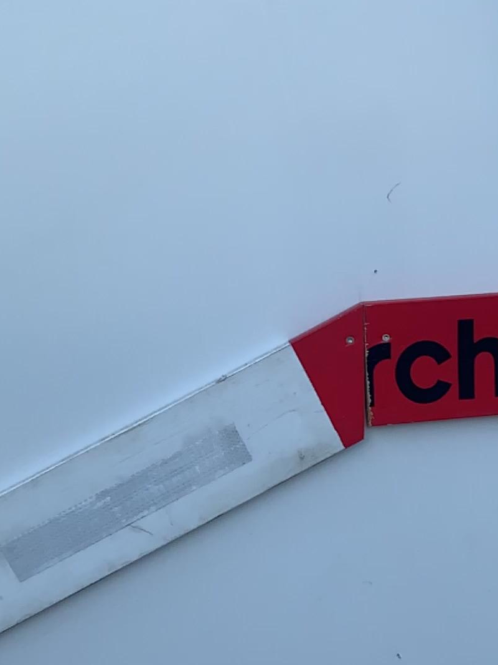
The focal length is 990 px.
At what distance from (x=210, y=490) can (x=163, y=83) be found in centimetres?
47

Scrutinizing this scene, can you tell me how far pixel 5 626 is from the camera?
3.87 ft

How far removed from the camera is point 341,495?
1.19 meters

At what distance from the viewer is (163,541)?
1.18m

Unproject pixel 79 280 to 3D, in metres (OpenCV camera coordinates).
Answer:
(-0.19, -0.06, 1.14)

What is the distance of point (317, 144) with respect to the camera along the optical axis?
1137mm

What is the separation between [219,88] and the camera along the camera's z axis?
3.68 ft

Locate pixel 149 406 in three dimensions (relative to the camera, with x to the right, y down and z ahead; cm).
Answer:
(-12, 9, 117)

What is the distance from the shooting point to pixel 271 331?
3.82 feet

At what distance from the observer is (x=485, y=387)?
1167 millimetres

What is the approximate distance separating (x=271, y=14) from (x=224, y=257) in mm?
275

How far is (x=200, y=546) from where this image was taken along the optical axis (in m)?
1.19

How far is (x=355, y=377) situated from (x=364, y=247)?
153 millimetres

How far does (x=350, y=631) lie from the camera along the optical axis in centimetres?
122

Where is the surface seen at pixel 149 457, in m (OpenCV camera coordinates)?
(-0.11, 0.14, 1.15)
